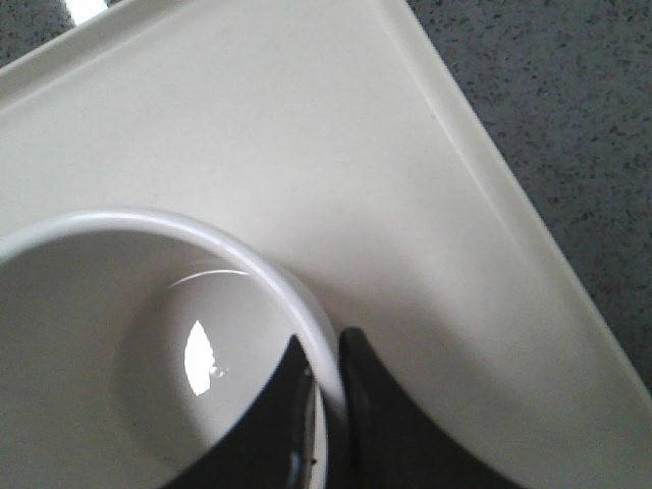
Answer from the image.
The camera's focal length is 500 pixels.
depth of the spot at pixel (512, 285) Roughly 0.184 meters.
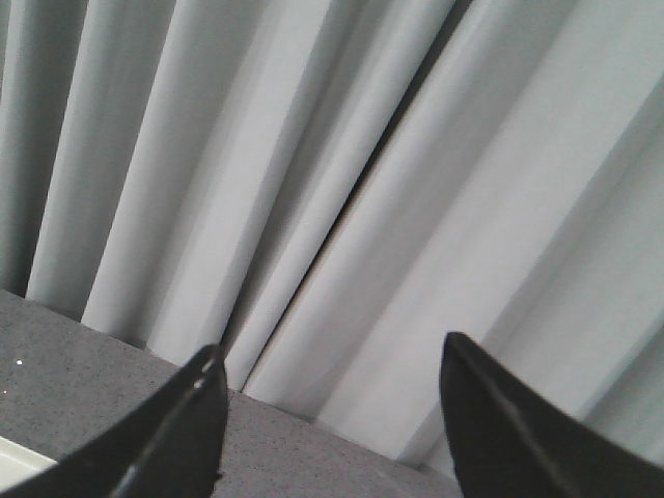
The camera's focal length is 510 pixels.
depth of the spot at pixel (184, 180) Roughly 0.625 meters.
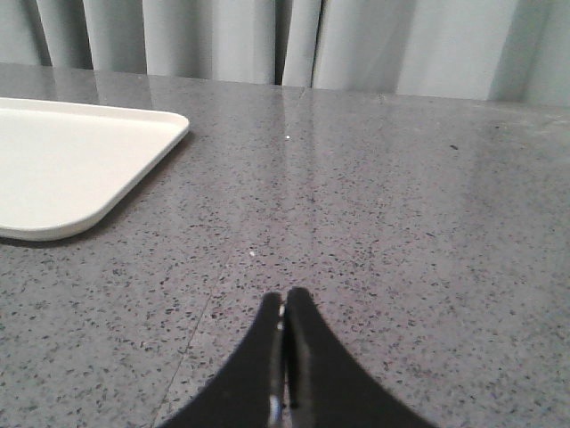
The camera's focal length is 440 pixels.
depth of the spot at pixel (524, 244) Roughly 0.283 meters.
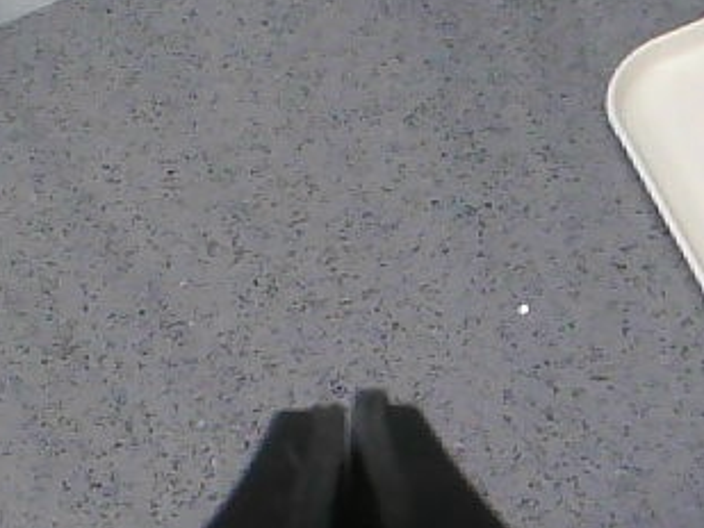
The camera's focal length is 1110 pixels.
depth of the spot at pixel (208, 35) Roughly 0.590 meters.
